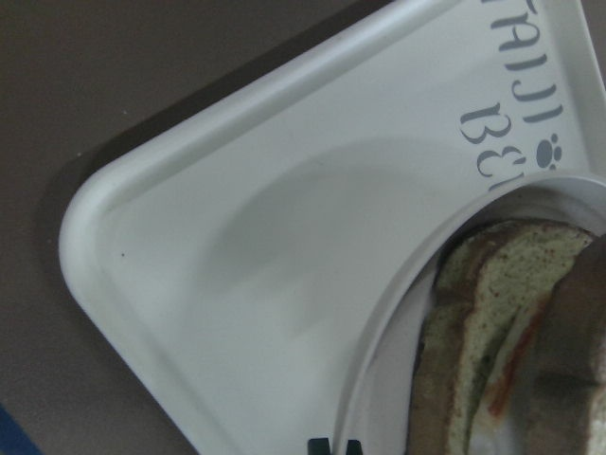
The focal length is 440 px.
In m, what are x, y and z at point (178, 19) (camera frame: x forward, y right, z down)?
(0.164, -0.047, -0.079)

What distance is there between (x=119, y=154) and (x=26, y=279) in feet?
0.183

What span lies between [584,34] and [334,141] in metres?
0.157

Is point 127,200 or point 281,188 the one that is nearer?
point 127,200

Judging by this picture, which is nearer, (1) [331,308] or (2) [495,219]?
(2) [495,219]

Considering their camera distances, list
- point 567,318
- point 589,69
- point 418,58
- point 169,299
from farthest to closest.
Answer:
point 589,69
point 418,58
point 169,299
point 567,318

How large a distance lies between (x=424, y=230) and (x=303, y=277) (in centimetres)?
6.8

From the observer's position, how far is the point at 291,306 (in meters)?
0.197

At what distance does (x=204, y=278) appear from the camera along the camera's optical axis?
0.181 meters

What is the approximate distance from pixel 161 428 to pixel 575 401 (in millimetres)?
155

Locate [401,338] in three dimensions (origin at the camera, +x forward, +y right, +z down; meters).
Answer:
(0.170, 0.038, 0.042)

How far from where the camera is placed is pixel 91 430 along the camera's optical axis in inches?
6.83

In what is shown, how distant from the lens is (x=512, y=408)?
0.504 feet

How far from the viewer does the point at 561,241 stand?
0.167 metres

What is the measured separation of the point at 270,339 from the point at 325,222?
5.8 centimetres

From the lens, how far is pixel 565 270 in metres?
0.162

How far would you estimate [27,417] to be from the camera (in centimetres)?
16.4

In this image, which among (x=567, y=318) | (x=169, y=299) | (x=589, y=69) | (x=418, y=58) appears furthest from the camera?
(x=589, y=69)

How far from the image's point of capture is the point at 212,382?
18.8 cm

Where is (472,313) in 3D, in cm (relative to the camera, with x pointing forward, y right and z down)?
(16.0, 6.1, 3.0)

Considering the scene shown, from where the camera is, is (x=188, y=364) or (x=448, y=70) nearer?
(x=188, y=364)

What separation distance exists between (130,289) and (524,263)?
14.9cm

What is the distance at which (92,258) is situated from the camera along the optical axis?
0.159 meters
